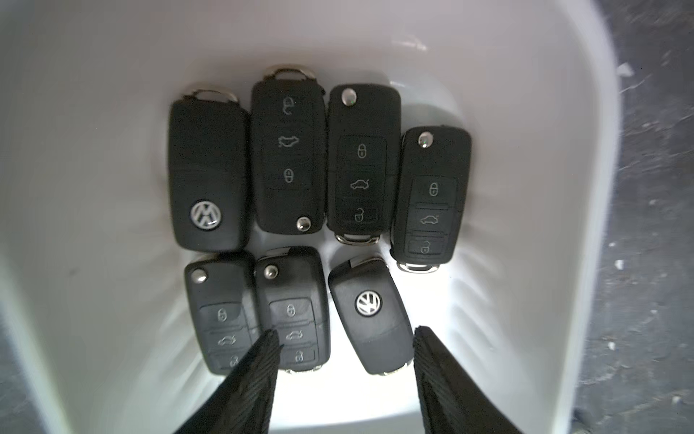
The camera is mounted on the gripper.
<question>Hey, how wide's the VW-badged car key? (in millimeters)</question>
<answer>Around 32 millimeters</answer>
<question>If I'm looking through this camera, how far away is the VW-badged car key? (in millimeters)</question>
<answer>Around 122 millimeters</answer>
